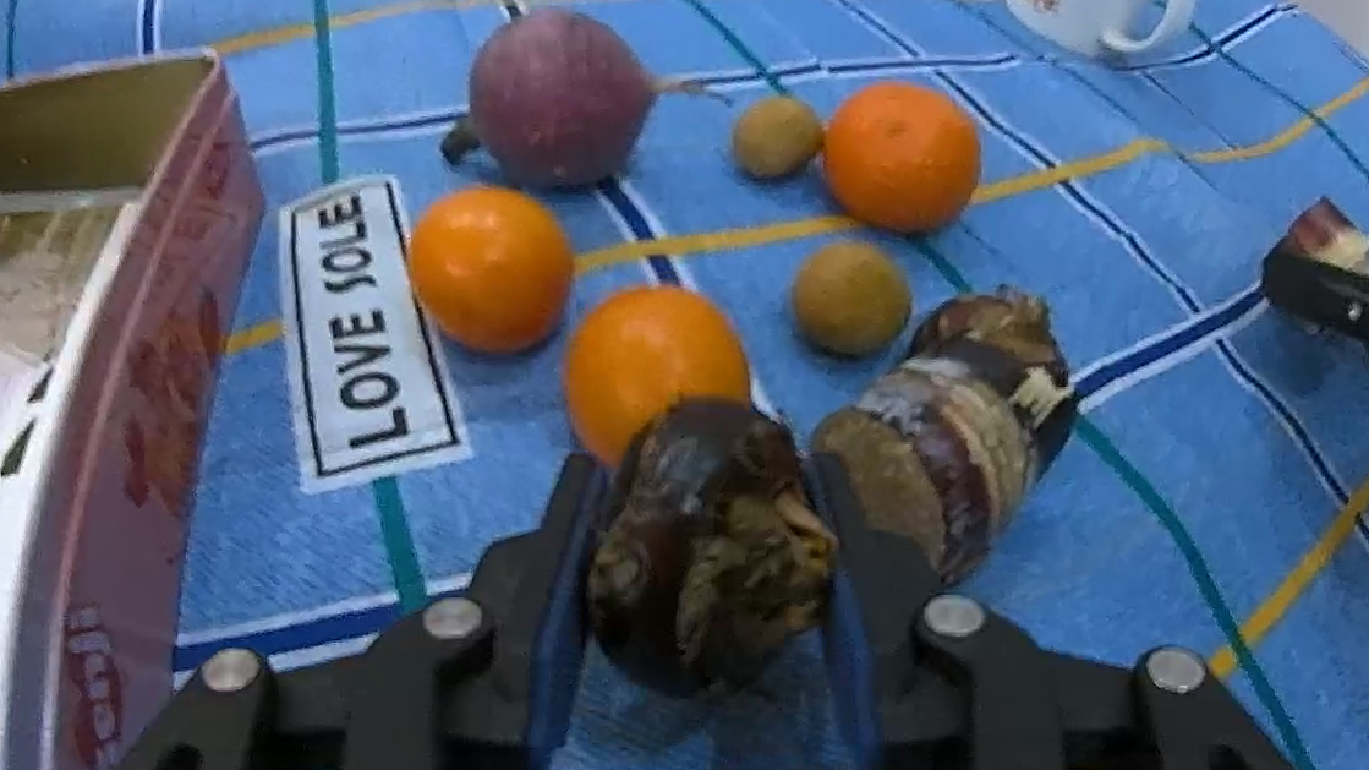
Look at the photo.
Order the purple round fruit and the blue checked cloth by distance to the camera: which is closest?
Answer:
The blue checked cloth
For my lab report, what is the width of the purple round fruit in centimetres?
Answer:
About 5 centimeters
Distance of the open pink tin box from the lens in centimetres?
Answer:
About 12 centimeters
